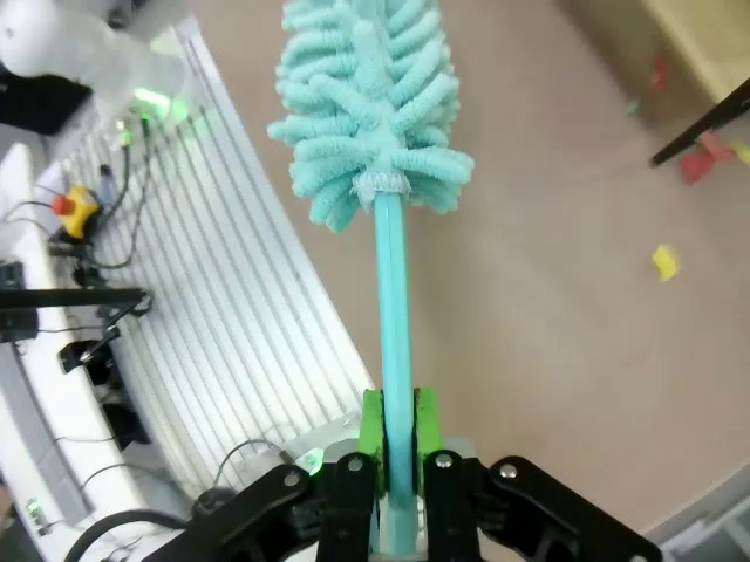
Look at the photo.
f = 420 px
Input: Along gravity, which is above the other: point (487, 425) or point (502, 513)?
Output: point (502, 513)
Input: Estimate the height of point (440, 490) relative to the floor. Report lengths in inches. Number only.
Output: 14.0
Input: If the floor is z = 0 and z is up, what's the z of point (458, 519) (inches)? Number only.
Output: 14.4
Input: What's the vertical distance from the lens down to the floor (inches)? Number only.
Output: 17.6
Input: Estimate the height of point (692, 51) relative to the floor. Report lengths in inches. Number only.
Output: 6.3
